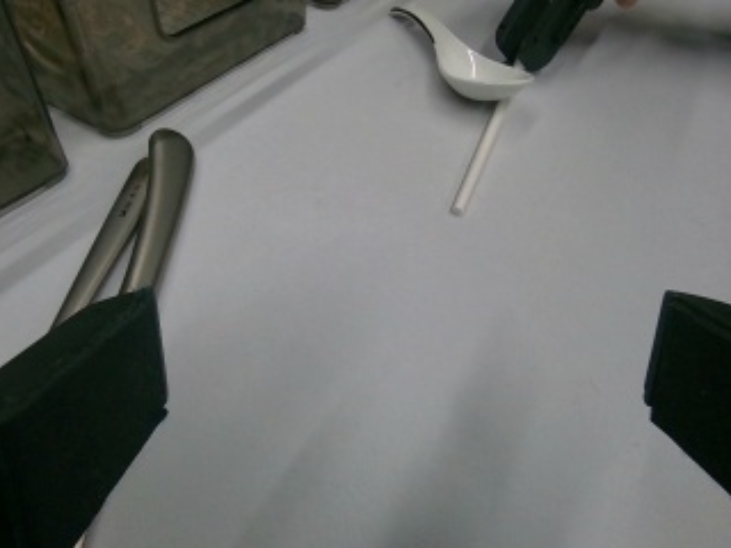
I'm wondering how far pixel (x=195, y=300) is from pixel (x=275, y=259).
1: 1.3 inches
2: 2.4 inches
1
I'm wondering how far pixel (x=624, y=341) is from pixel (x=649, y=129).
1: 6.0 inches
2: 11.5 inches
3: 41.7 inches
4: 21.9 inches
1
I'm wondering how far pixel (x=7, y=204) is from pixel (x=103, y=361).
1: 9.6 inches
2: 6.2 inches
2
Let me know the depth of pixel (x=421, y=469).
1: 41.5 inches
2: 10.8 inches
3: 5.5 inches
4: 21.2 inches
3
